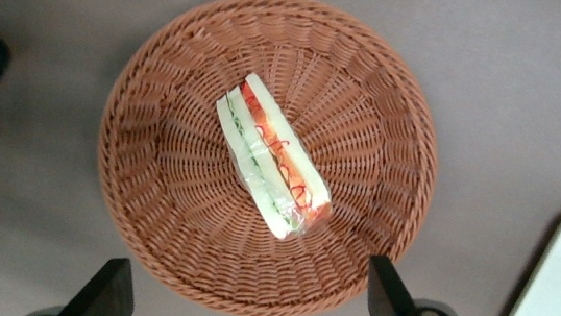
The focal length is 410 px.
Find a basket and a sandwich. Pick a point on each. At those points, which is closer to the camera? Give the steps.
Basket: at (164, 208), depth: about 39.7 cm
Sandwich: at (269, 156), depth: about 32.3 cm
Comparison: 32.3 < 39.7
Answer: sandwich
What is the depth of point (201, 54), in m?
0.370
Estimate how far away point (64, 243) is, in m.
0.430
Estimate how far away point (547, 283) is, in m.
0.426
